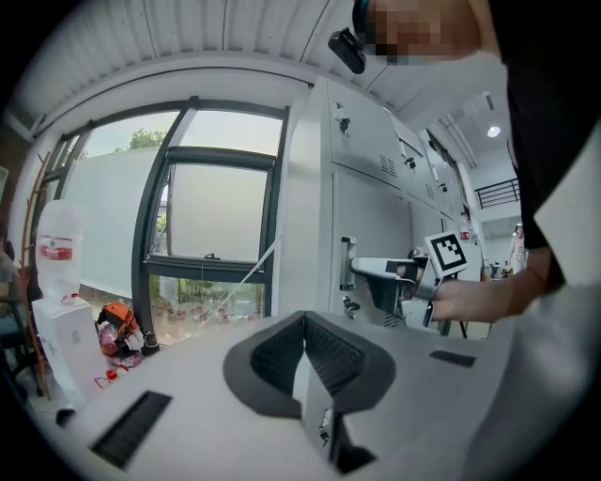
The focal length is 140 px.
(1) Compare the depth of point 323,226 and point 383,248; which is closer to the camera? Answer in a sentence.
Solution: The nearer one is point 323,226.
(2) How much farther than point 346,248 is point 386,193 from the camera in cm? Tell me briefly.
Solution: Around 6.4 cm deeper.
(3) please estimate depth for point 274,296
In cm, please. Tell me briefly.
Solution: Close to 84.6 cm.
(4) Along the viewing direction, how far away is point 267,269 in cm? Tell me briefly.
Solution: Estimated at 89.4 cm.
